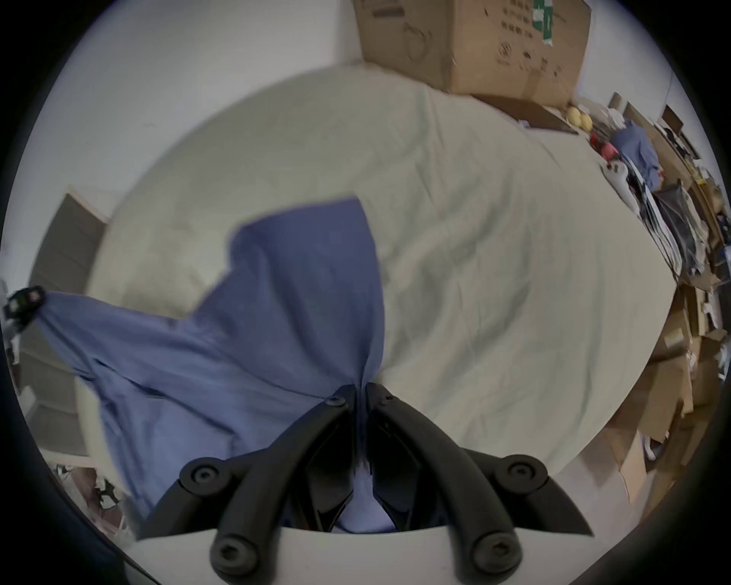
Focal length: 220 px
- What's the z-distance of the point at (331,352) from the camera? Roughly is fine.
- The point at (331,352) sits 16cm from the camera.
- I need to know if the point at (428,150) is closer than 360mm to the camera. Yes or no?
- yes
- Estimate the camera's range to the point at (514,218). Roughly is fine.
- The distance between the lens and the point at (514,218) is 18cm.
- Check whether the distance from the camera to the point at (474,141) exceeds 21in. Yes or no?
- no
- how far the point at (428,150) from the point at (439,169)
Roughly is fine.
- Taking depth into account, the point at (428,150) and the point at (439,169) are 4cm apart.
